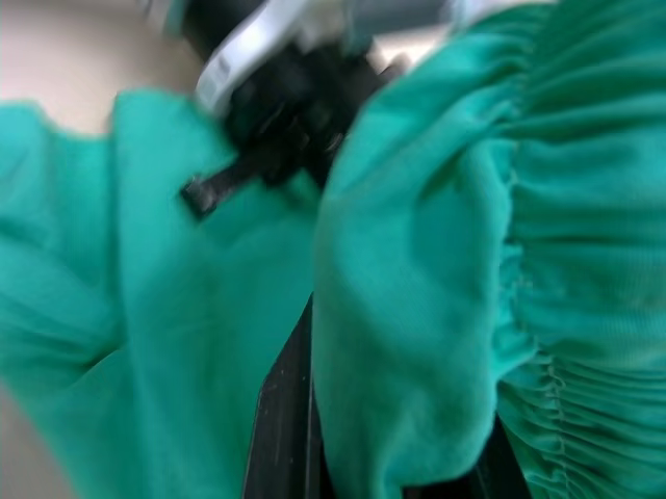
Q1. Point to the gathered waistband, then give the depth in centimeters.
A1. x=436, y=290, 5.8 cm

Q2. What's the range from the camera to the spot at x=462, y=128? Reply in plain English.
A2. Along the camera's viewing axis, the spot at x=462, y=128 is 6.3 cm out.

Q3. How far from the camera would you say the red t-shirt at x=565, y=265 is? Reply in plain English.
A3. I don't see the red t-shirt anywhere in the frame.

